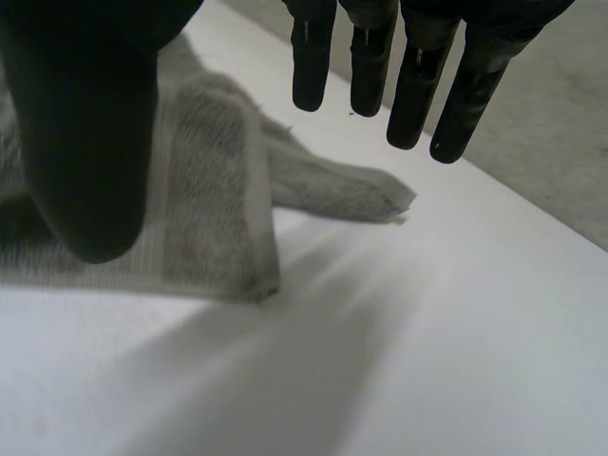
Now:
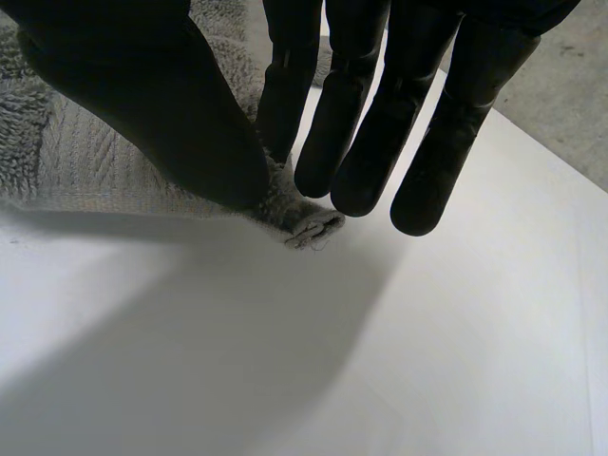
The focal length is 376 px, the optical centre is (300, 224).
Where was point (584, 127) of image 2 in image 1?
out of view
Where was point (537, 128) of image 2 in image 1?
[583, 225]
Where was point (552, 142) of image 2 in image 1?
[602, 239]
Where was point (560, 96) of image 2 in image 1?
[605, 195]
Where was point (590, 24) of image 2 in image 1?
out of view
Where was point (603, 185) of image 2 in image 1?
out of view
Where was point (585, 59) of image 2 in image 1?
out of view
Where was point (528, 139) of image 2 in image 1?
[576, 237]
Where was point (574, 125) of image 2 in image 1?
out of view
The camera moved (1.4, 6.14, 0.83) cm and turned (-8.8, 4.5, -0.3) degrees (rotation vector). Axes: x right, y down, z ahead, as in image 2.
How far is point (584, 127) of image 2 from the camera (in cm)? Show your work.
Same point in image 1: out of view, so can't triangulate
Depth ≈ 51.0 cm
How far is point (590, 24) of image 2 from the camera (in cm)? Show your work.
Same point in image 1: out of view, so can't triangulate
Depth ≈ 46.3 cm
